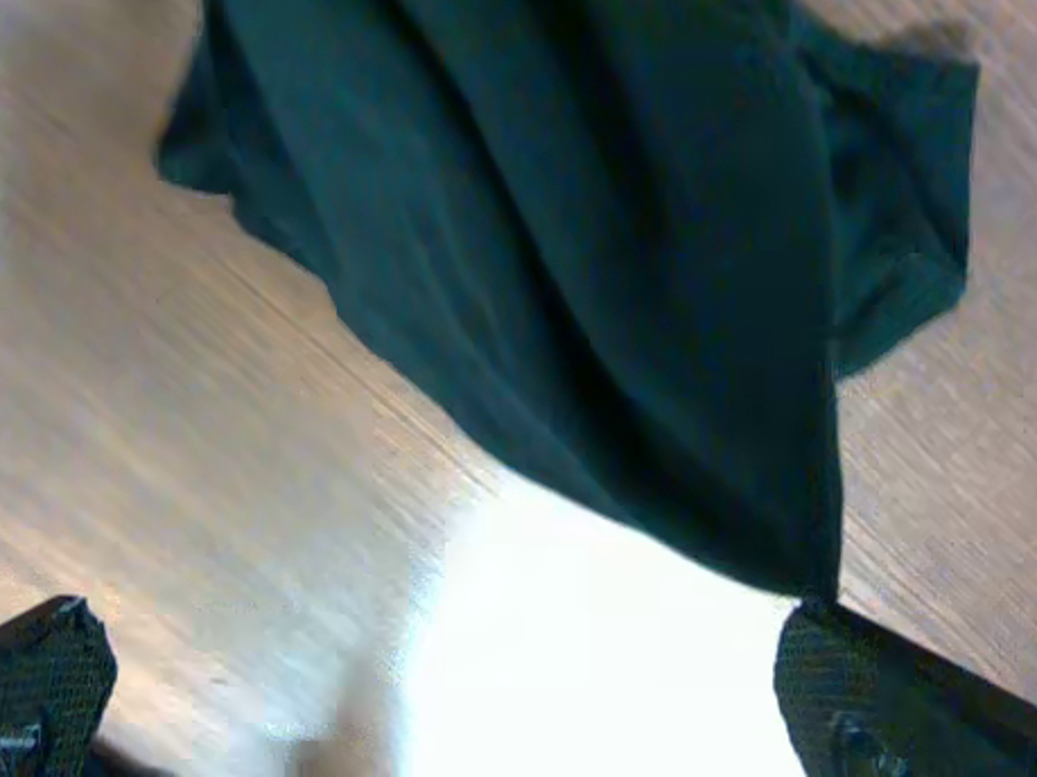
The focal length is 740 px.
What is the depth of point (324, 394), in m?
0.323
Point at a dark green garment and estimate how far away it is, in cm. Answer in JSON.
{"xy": [608, 186], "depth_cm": 27.8}
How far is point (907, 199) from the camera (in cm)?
27.9
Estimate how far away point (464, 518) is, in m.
0.335
